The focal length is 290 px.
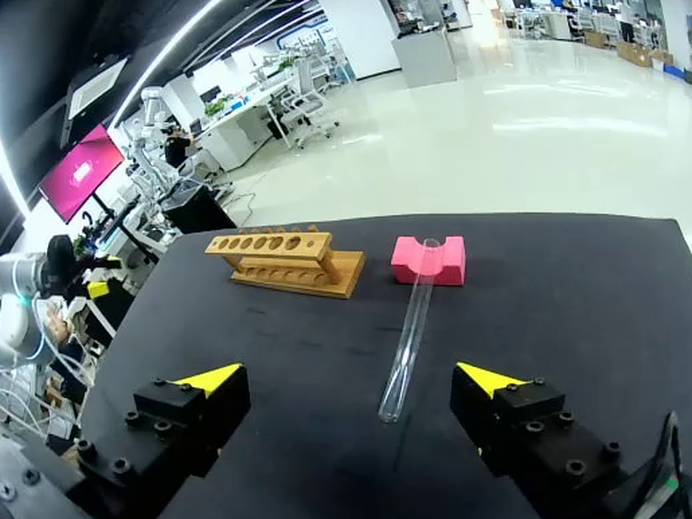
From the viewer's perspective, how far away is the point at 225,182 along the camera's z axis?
3.495 meters

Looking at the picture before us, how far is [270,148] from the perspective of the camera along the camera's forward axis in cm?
363.9

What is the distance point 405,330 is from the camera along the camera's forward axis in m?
0.296

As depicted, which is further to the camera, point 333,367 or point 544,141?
point 544,141

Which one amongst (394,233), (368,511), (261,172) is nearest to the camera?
(368,511)

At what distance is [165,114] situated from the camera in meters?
2.200

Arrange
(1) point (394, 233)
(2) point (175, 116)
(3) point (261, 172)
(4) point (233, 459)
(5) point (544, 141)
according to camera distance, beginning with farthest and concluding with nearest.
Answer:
(2) point (175, 116) > (3) point (261, 172) > (5) point (544, 141) > (1) point (394, 233) > (4) point (233, 459)

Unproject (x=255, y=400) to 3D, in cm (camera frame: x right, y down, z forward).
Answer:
(-11.2, 17.1, 30.6)

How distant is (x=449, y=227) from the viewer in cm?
36.7

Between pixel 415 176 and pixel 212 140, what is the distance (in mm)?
2842

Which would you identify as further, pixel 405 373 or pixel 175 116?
pixel 175 116

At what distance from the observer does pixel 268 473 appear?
0.236 metres

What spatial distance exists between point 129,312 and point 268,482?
0.662 m

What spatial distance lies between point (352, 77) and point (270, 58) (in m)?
1.572

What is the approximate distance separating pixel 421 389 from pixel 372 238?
229 mm

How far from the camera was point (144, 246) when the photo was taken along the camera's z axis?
1810mm

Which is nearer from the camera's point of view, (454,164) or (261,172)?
(454,164)

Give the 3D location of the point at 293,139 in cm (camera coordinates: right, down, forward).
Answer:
(-69.3, -157.5, 344.7)

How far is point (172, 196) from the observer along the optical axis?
226.6cm

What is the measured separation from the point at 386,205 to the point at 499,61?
3.492m

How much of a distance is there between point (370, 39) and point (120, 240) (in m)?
4.535

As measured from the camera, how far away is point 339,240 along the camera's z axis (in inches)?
17.34

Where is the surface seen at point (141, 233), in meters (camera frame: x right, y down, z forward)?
(-1.728, -0.235, 1.945)
